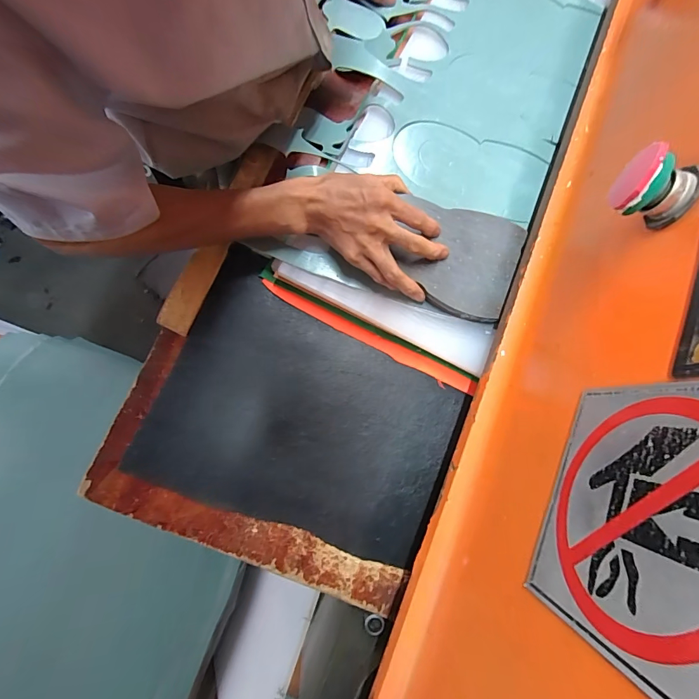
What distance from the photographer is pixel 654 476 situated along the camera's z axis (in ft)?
0.567

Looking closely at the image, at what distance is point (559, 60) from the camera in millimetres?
524

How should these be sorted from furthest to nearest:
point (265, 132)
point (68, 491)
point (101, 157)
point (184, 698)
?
point (68, 491), point (184, 698), point (265, 132), point (101, 157)

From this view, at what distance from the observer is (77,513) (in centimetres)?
89.1

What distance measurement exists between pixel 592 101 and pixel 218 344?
507 mm

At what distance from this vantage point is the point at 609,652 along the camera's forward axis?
6.35 inches

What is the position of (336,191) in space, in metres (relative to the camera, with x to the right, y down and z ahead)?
(-0.013, -0.162, 0.390)

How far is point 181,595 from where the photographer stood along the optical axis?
85.1 cm

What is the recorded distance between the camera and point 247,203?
38.4 centimetres

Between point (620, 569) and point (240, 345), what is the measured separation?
404mm

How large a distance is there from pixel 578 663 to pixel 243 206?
16.39 inches

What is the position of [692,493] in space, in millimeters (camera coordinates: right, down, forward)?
(139, 59, 154)

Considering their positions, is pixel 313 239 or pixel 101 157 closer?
pixel 101 157

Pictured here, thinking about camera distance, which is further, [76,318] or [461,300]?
[76,318]

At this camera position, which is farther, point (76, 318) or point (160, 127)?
point (76, 318)

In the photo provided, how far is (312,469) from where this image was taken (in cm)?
45.2

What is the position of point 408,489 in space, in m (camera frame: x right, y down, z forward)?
(0.070, 0.166, 0.451)

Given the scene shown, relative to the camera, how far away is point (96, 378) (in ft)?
3.251

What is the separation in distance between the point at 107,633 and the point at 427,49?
4.034 ft

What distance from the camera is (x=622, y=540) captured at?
0.176 meters

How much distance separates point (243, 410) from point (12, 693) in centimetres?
85.8

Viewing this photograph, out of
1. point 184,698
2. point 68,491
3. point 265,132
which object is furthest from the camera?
point 68,491

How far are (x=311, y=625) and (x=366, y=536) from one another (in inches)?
14.40
